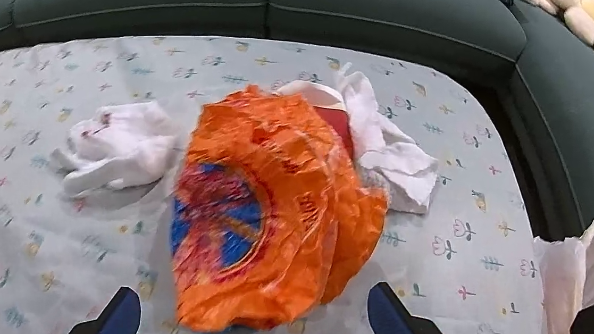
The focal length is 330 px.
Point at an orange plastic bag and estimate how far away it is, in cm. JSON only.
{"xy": [275, 224], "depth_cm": 16.1}
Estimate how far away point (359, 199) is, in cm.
16.3
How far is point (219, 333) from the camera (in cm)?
18.4
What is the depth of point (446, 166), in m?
0.251
